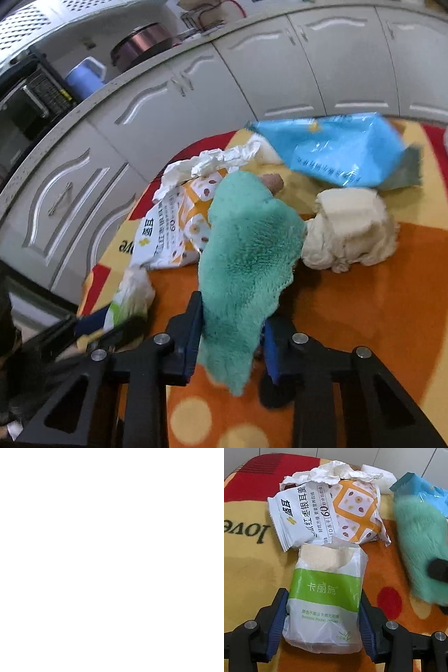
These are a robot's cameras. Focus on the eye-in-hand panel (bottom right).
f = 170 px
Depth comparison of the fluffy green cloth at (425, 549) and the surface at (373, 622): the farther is the fluffy green cloth at (425, 549).
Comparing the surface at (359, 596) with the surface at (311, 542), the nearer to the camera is the surface at (359, 596).
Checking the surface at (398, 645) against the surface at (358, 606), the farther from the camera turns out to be the surface at (358, 606).
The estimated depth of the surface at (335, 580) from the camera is 11 cm.
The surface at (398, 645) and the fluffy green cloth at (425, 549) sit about 11 cm from each other.
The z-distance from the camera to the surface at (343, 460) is 116 cm.
